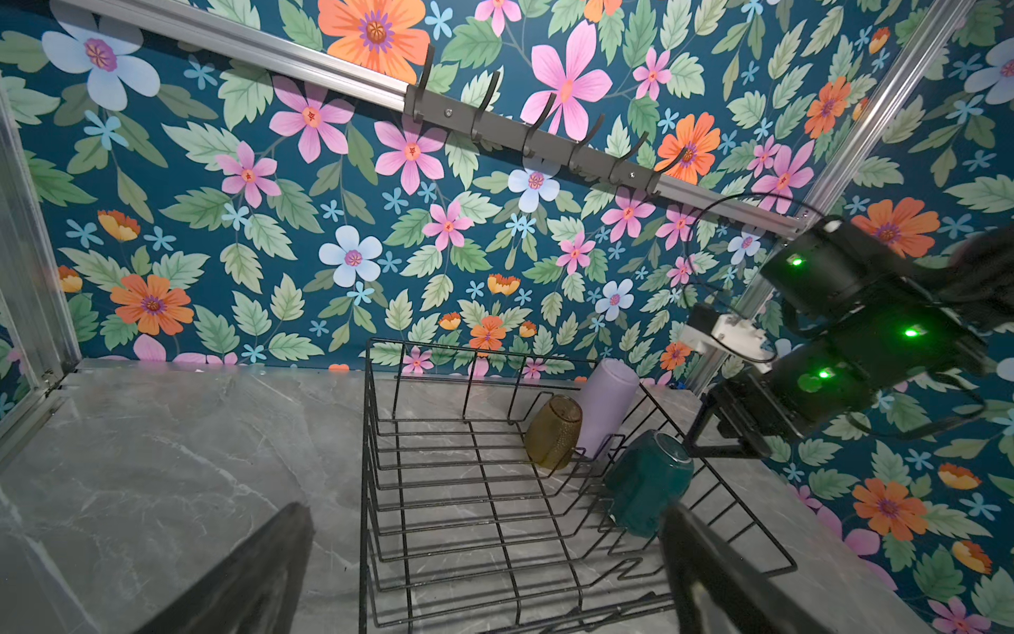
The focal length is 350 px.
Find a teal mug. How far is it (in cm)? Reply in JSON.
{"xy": [646, 481], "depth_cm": 43.3}
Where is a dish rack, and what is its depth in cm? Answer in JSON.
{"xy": [494, 547], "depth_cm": 41.6}
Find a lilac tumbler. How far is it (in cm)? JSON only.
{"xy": [603, 399], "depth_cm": 51.6}
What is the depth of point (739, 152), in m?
0.615
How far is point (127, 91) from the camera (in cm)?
37.5
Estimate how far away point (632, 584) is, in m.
0.431
